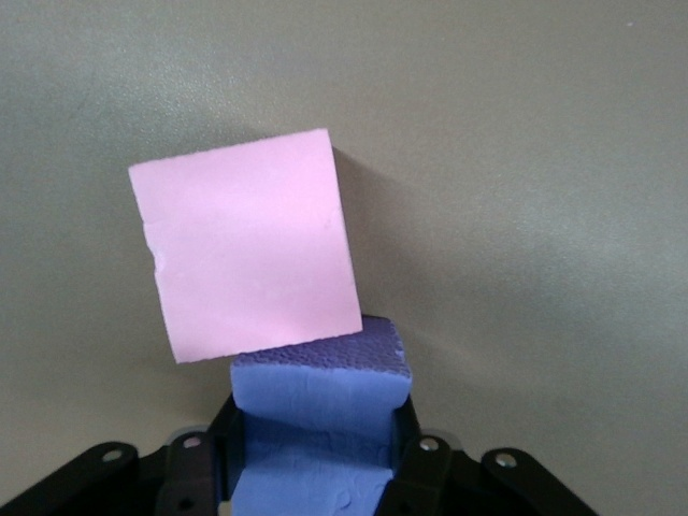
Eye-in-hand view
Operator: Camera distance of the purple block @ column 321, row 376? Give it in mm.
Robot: 132 mm
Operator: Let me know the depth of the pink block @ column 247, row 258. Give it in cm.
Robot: 12.4 cm
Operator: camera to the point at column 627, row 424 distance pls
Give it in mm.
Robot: 201 mm
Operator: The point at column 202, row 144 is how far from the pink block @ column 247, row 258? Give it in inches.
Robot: 3.1 in
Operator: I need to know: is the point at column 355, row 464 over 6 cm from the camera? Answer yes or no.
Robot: yes
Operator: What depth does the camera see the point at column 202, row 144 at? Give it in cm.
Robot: 17.6 cm
